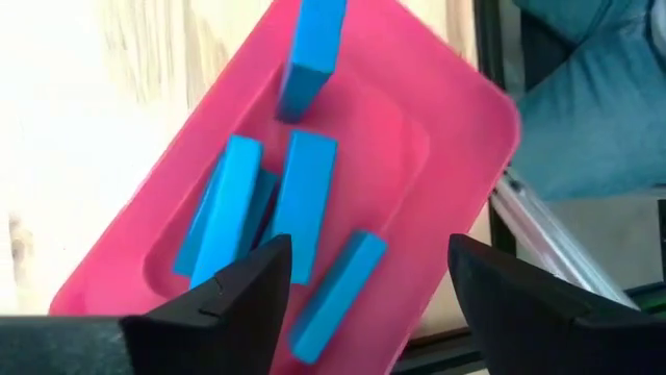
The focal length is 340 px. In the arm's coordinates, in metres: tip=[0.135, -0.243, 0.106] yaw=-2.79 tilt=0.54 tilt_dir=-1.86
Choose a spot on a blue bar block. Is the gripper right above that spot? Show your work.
Blue bar block: at (323, 316)
Going straight down, the gripper lands at: (315, 238)
Error right in the image ≈ 0.007 m
Error up in the image ≈ -0.041 m
Image right, in the arm's axes = (cos(yaw), sin(yaw)) = (cos(-2.79), sin(-2.79)) = (-0.939, -0.344)
Image up, in the arm's axes = (-sin(yaw), cos(yaw)) = (0.344, -0.939)
Move = error right × image right + error up × image up = 0.007 × (-0.939, -0.344) + (-0.041) × (0.344, -0.939) = (-0.021, 0.036) m
Target = tip + move = (0.135, -0.243) + (-0.021, 0.036) = (0.114, -0.207) m
Distance to move = √((-0.021)² + 0.036²) = 0.042 m
Lined up (within 0.02 m)? 0.042 ≥ 0.02, so no
